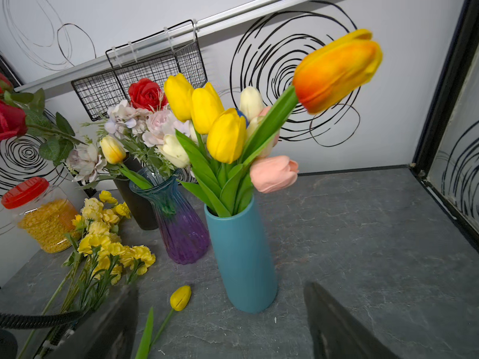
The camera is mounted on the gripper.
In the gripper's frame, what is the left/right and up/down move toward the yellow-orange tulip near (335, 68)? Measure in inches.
2.4 in right / 3.5 in up.
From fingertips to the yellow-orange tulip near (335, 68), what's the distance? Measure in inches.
Approx. 4.8 in.
